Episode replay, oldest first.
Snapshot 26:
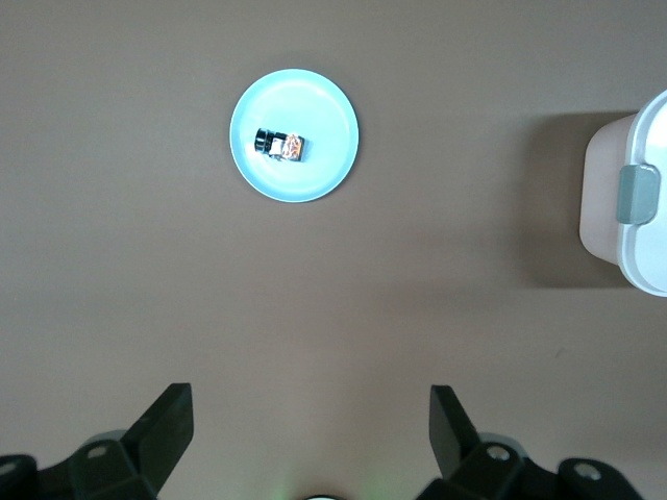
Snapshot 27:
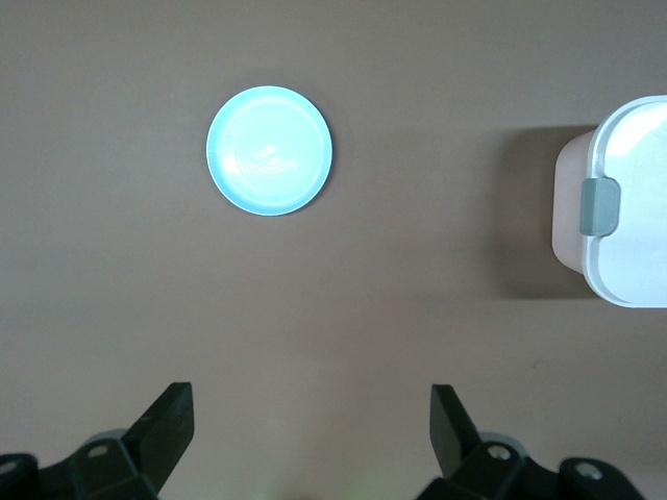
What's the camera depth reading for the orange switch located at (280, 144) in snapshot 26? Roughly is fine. 22 inches
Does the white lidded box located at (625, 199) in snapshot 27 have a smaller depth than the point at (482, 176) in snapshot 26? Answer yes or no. yes
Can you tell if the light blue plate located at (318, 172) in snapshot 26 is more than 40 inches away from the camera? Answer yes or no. no
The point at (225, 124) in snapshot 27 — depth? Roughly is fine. 23 inches
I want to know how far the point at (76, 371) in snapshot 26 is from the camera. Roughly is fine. 26 inches
